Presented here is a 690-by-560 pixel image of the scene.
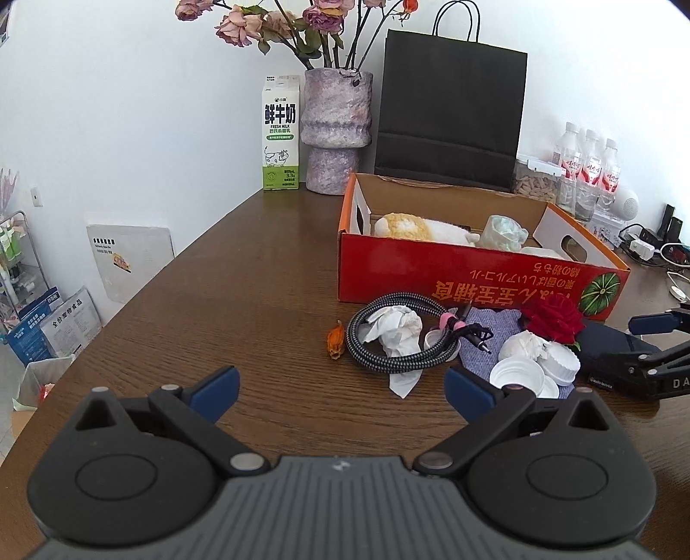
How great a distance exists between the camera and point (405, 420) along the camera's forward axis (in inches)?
7.74

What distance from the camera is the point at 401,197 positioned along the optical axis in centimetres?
46.6

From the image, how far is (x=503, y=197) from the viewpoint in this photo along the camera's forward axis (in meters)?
0.447

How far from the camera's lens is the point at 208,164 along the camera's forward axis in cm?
71.1

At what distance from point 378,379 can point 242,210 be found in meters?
0.403

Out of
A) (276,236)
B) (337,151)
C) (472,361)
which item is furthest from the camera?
(337,151)

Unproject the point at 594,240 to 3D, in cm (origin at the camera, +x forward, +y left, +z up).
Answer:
(32.2, -32.9, 6.3)

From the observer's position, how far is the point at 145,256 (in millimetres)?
893

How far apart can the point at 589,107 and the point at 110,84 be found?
124.0 cm

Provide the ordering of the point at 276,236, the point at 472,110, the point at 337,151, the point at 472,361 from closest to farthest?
the point at 472,361 → the point at 276,236 → the point at 472,110 → the point at 337,151

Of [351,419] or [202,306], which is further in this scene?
[202,306]

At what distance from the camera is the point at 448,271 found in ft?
0.895

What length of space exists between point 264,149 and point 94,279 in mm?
983

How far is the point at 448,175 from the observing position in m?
0.535

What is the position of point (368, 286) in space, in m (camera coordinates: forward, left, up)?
(0.290, -0.024, 0.002)

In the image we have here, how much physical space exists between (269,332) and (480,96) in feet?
1.672

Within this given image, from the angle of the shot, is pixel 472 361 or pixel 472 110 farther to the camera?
pixel 472 110

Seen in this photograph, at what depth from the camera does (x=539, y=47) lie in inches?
17.15

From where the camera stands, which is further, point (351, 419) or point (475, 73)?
point (475, 73)

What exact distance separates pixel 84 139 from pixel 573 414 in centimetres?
121.4

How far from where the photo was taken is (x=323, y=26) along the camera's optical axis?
36.8 cm

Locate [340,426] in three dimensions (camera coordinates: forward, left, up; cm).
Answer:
(19.2, 0.1, -8.8)

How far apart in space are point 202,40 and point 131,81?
255 mm
